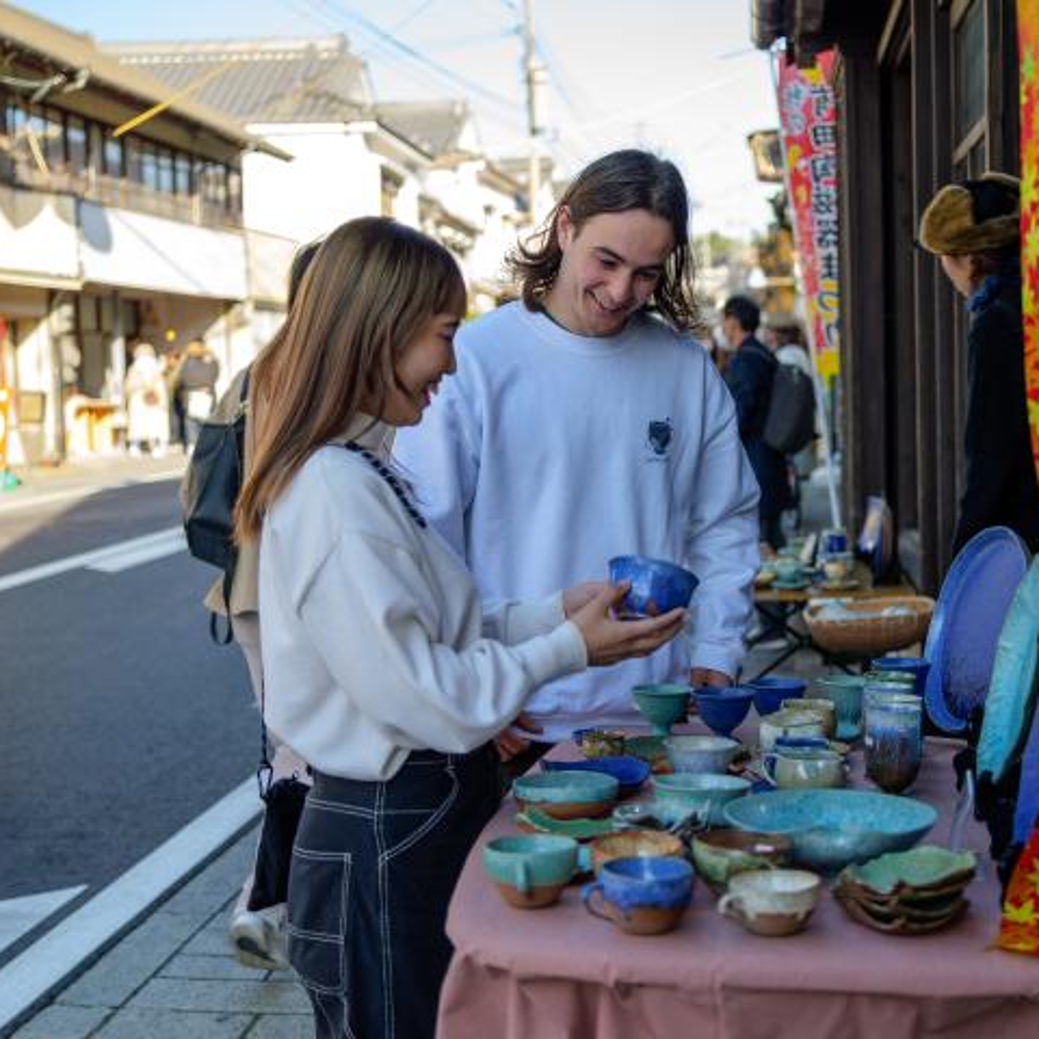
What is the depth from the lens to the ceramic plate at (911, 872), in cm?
211.9
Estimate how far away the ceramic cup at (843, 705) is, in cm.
302.0
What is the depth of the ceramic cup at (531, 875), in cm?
208.4
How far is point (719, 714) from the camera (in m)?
2.980
